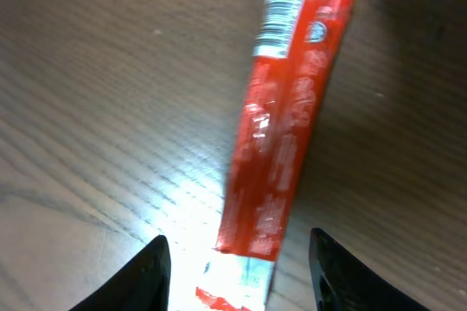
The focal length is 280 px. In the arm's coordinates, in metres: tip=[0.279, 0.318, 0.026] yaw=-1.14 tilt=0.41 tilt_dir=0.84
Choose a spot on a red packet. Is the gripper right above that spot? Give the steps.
Red packet: at (305, 22)
Spot straight below the gripper: (242, 234)
Offset right in the picture ≈ 0.025 m
Offset up in the picture ≈ 0.083 m
Picture right, in the arm's axes = (cos(yaw), sin(yaw)) = (cos(-1.14), sin(-1.14)) = (0.418, -0.909)
Picture up, in the arm's axes = (-sin(yaw), cos(yaw)) = (0.909, 0.418)
Move = offset right * picture right + offset up * picture up = 0.025 * (0.418, -0.909) + 0.083 * (0.909, 0.418) = (0.086, 0.012) m
Goal = tip + move = (0.279, 0.318) + (0.086, 0.012) = (0.365, 0.330) m
Distance to move = sqrt(0.086^2 + 0.012^2) = 0.087 m
Lined up (within 0.02 m)? 0.087 >= 0.02, so no
